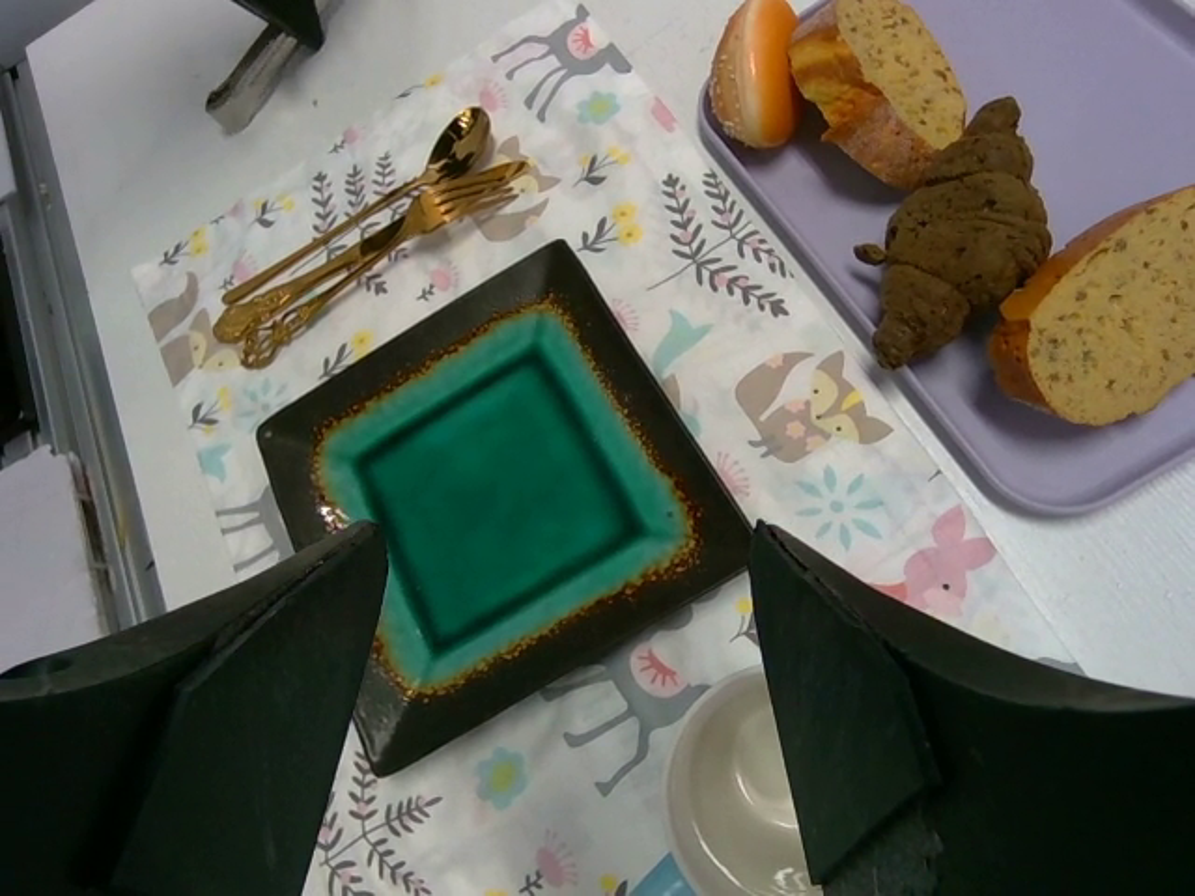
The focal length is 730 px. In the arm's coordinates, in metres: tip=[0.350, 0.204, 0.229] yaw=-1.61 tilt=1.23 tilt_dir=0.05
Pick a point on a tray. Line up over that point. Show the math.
Tray: pixel (1121, 77)
Where the gripper would land: (684, 639)
Error right in the picture ≈ 0.230 m
Error up in the picture ≈ 0.273 m
Picture right, in the arm's axes = (cos(yaw), sin(yaw)) = (cos(-1.61), sin(-1.61)) = (-0.039, -0.999)
Picture up, in the arm's axes = (-sin(yaw), cos(yaw)) = (0.999, -0.039)
Move = error right × picture right + error up × picture up = 0.230 × (-0.039, -0.999) + 0.273 × (0.999, -0.039) = (0.264, -0.240) m
Target = tip + move = (0.350, 0.204) + (0.264, -0.240) = (0.614, -0.036) m
Length of the move = √(0.264² + (-0.240)²) = 0.357 m
Lined up already (within 0.02 m)? 0.357 ≥ 0.02, so no
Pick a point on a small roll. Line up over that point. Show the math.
Small roll: pixel (757, 71)
Where the gripper would land: (684, 639)
Error right in the picture ≈ 0.050 m
Error up in the picture ≈ 0.272 m
Picture right, in the arm's axes = (cos(yaw), sin(yaw)) = (cos(-1.61), sin(-1.61)) = (-0.039, -0.999)
Picture up, in the arm's axes = (-sin(yaw), cos(yaw)) = (0.999, -0.039)
Move = error right × picture right + error up × picture up = 0.050 × (-0.039, -0.999) + 0.272 × (0.999, -0.039) = (0.270, -0.061) m
Target = tip + move = (0.350, 0.204) + (0.270, -0.061) = (0.620, 0.143) m
Length of the move = √(0.270² + (-0.061)²) = 0.277 m
Lined up already (within 0.02 m)? 0.277 ≥ 0.02, so no
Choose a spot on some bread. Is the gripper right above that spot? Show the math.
Bread: pixel (971, 224)
Where the gripper would land: (684, 639)
Error right in the picture ≈ 0.132 m
Error up in the picture ≈ 0.159 m
Picture right, in the arm's axes = (cos(yaw), sin(yaw)) = (cos(-1.61), sin(-1.61)) = (-0.039, -0.999)
Picture up, in the arm's axes = (-sin(yaw), cos(yaw)) = (0.999, -0.039)
Move = error right × picture right + error up × picture up = 0.132 × (-0.039, -0.999) + 0.159 × (0.999, -0.039) = (0.154, -0.138) m
Target = tip + move = (0.350, 0.204) + (0.154, -0.138) = (0.504, 0.066) m
Length of the move = √(0.154² + (-0.138)²) = 0.207 m
Lined up (within 0.02 m)? 0.207 ≥ 0.02, so no
